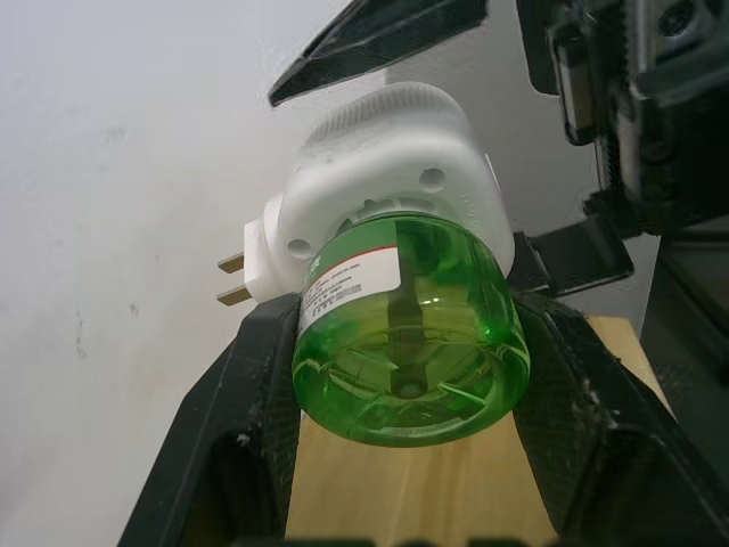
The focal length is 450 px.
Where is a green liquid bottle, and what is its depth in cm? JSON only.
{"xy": [411, 358], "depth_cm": 7.2}
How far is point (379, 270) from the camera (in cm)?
7.5
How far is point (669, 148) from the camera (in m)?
0.084
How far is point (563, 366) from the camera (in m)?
0.067
